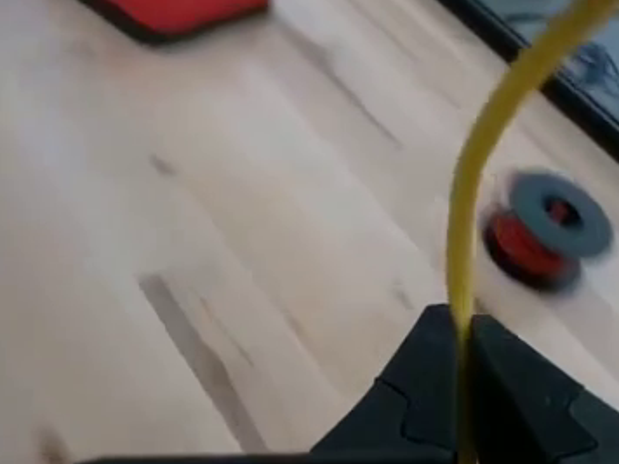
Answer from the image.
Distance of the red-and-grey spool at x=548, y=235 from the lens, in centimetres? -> 28 centimetres
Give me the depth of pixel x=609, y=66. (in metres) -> 2.40 metres
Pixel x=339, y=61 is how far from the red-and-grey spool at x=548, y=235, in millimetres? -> 195 millimetres
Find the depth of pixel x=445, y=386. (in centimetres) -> 7 centimetres
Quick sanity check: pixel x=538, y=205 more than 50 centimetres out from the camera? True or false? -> false
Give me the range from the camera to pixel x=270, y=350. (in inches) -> 9 inches
